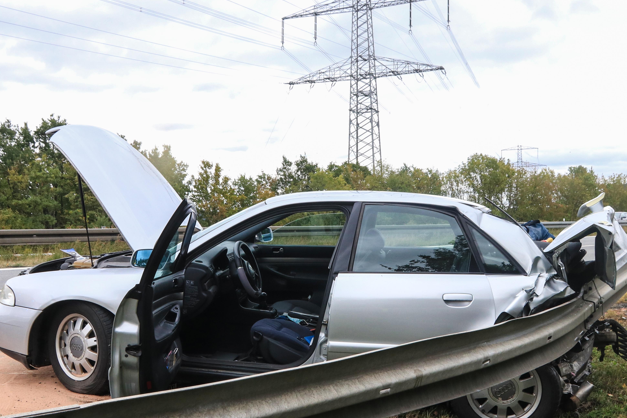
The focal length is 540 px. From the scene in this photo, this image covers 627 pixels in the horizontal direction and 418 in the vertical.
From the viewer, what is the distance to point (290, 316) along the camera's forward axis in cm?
399

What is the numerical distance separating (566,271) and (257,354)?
7.05 feet

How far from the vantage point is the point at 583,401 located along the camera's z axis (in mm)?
3228

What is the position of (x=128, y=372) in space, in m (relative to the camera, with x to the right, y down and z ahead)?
(-0.91, 0.81, 2.66)

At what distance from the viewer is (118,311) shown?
2606mm

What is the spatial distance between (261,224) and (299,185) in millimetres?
28771

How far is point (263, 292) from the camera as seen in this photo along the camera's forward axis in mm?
4254

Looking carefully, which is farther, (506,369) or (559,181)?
(559,181)

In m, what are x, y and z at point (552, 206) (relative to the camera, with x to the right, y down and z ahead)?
(16.90, -0.17, 38.42)

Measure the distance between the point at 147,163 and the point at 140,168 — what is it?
264 mm

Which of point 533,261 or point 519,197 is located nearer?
point 533,261

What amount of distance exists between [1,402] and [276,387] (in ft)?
9.45

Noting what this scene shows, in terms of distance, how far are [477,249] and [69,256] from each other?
10.7 feet

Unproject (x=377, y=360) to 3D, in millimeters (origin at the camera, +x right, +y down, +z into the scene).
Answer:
(211, 499, 1763)

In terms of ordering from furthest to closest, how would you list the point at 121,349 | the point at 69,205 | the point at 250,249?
the point at 69,205, the point at 250,249, the point at 121,349

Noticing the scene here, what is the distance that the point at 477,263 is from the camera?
3.24 meters

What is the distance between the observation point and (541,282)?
3102 mm

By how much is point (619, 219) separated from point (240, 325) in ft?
9.16

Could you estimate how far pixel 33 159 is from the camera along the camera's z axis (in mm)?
45312

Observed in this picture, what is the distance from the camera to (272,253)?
519 centimetres

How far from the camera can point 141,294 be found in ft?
8.52

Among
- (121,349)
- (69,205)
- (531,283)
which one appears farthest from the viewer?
(69,205)

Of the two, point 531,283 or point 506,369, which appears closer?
point 506,369
